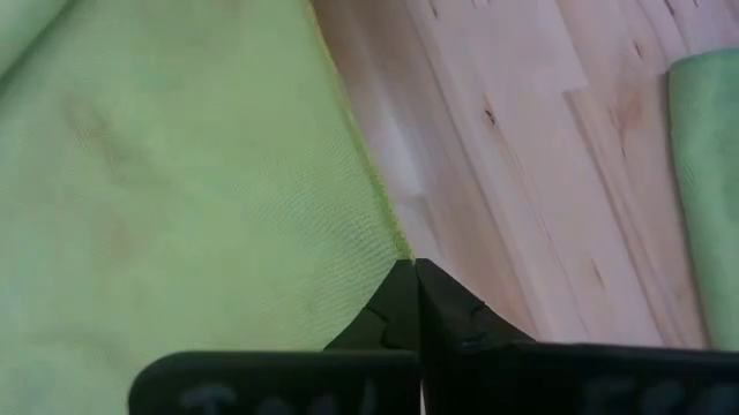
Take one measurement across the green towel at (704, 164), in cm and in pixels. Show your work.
Actual size ≈ 16.5 cm
Edges: (704, 54), (704, 312)
Size in the image = 312 − 54 = 258 px
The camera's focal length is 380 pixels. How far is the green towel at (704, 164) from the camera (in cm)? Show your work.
Depth = focal length × actual size ÷ size in the image = 380 × 16.5 ÷ 258 = 24.3 cm
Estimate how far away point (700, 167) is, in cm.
24.0
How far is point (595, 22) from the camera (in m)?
0.247
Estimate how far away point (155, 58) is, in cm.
20.4
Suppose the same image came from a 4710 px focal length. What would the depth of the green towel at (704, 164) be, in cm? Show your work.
Depth = focal length × actual size ÷ size in the image = 4710 × 16.5 ÷ 258 = 301.2 cm
